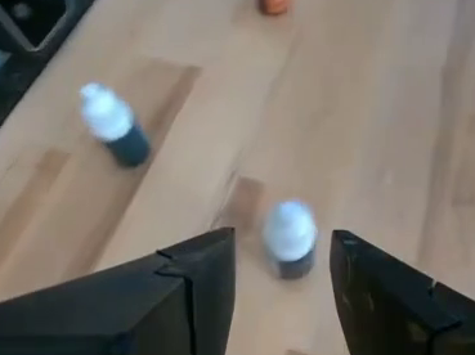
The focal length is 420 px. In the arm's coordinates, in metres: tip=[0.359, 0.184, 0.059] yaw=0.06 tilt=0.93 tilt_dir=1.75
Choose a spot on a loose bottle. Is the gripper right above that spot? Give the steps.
Loose bottle: at (288, 237)
Going straight down, the gripper lands at: (302, 311)
Gap right in the picture ≈ -0.002 m
Gap up in the picture ≈ 0.014 m
Picture right, in the arm's axes = (cos(yaw), sin(yaw)) = (cos(0.06), sin(0.06)) = (0.998, 0.060)
Picture up, in the arm's axes = (-sin(yaw), cos(yaw)) = (-0.060, 0.998)
Move = gap right × picture right + gap up × picture up = -0.002 × (0.998, 0.060) + 0.014 × (-0.060, 0.998) = (-0.003, 0.014) m
Goal = tip + move = (0.359, 0.184) + (-0.003, 0.014) = (0.356, 0.198) m
Distance to move = √((-0.003)² + 0.014²) = 0.014 m
Lined up (within 0.02 m)? 0.014 < 0.02, so yes
